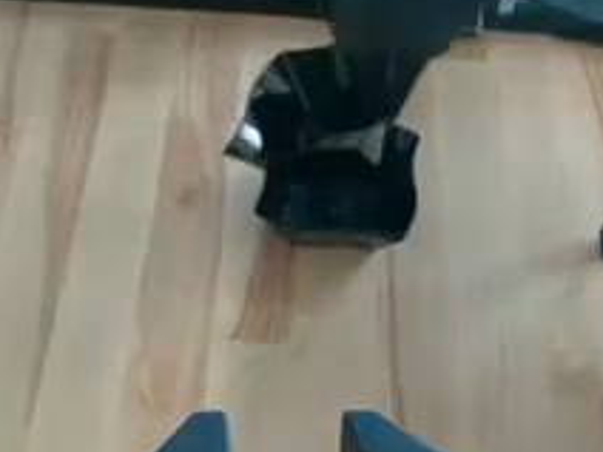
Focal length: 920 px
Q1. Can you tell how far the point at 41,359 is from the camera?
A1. 0.482 m

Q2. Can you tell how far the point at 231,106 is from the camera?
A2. 0.621 m

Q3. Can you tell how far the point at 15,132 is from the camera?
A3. 0.589 m

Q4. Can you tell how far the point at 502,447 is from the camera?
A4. 0.473 m

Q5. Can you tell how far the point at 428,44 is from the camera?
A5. 0.391 m

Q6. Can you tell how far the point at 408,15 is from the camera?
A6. 0.378 m

